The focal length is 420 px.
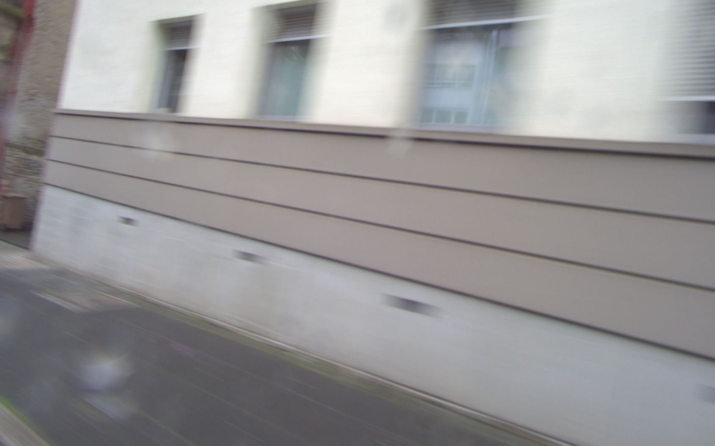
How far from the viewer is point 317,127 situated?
4.46 m

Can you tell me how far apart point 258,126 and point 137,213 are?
2.52 m

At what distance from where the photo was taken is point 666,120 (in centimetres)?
298

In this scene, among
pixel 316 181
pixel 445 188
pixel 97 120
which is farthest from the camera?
pixel 97 120

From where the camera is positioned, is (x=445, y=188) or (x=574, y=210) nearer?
(x=574, y=210)

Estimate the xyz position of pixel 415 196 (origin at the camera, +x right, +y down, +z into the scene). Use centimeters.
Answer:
(53, -23, 382)

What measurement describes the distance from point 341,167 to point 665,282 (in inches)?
112

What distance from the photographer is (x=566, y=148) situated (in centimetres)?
324

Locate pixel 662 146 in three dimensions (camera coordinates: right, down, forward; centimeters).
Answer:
(214, -52, 293)

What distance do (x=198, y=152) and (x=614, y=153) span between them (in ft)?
15.2

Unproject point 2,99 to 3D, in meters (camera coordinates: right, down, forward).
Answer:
(-8.49, -2.84, 9.87)

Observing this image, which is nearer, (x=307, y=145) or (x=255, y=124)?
(x=307, y=145)

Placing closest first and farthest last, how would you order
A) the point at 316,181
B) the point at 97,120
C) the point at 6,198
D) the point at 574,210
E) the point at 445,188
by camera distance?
the point at 574,210 → the point at 445,188 → the point at 316,181 → the point at 97,120 → the point at 6,198

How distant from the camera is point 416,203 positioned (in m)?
3.82

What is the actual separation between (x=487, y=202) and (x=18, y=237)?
11.0m

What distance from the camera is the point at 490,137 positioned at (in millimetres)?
3516

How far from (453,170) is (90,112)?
20.6 feet

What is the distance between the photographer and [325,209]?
4340 mm

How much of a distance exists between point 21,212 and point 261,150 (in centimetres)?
938

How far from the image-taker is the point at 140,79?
20.7ft

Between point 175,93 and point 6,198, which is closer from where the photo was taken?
point 175,93

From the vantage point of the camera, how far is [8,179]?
10.7m

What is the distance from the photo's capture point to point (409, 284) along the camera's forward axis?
3.81 m
